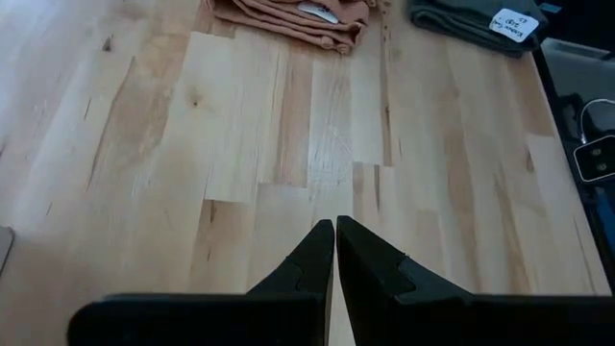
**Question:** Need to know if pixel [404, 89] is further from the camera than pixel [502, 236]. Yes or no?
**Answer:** Yes

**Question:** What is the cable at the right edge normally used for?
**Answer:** A cable like that normally carries power or data to a device.

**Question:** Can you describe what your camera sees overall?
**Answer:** I see a light wooden surface made of joined planks, with my black gripper at the bottom. Near the top are a folded reddish-brown cloth and a folded dark cloth, each with a white label. Along the right edge there is a dark-rimmed container and a black device with a cable.

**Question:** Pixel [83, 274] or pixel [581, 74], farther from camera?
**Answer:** Pixel [581, 74]

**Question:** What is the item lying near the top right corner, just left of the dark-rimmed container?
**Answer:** A folded dark cloth with a white label

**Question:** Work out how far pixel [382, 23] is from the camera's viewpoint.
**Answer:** 394 millimetres

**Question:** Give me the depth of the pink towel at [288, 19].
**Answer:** 348 millimetres

